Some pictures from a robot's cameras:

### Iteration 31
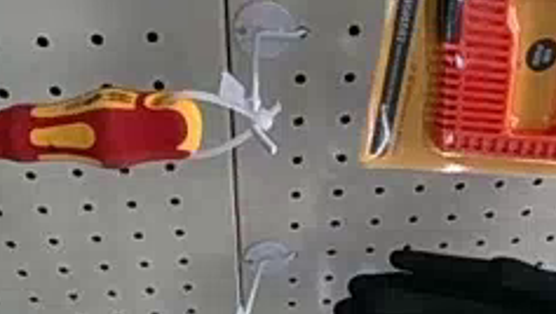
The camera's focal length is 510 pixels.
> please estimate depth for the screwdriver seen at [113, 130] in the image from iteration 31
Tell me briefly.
Somewhere near 19.5 cm.
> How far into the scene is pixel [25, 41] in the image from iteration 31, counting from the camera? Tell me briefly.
The camera is 27.0 cm from pixel [25, 41] in the image from iteration 31.

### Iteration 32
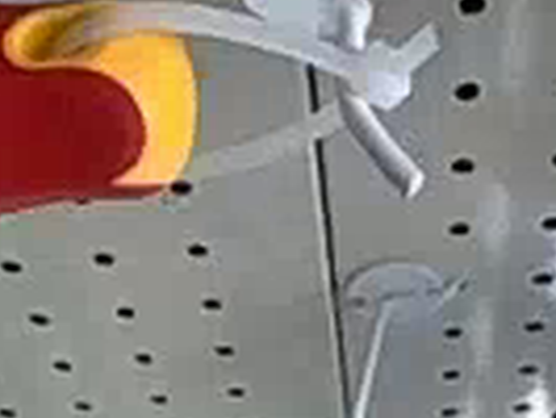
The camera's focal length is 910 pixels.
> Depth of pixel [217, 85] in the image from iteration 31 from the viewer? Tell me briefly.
29.7 cm, roughly.

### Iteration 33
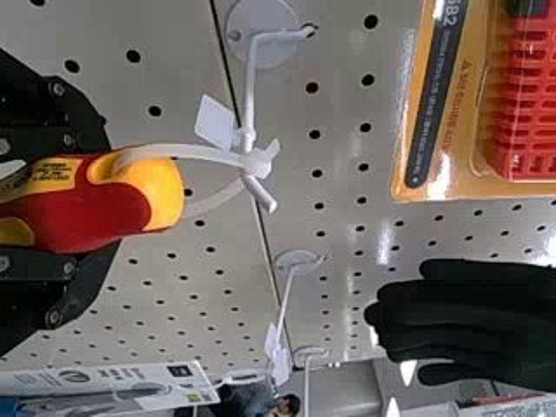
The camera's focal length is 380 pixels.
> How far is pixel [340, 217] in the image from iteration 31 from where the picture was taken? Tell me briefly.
Roughly 36.9 cm from the viewpoint.
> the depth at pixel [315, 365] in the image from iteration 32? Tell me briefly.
Close to 34.6 cm.
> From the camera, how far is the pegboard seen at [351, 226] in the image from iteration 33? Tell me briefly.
Roughly 27.5 cm from the viewpoint.
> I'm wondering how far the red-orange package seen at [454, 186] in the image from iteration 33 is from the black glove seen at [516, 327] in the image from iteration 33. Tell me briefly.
The distance is about 14.1 cm.
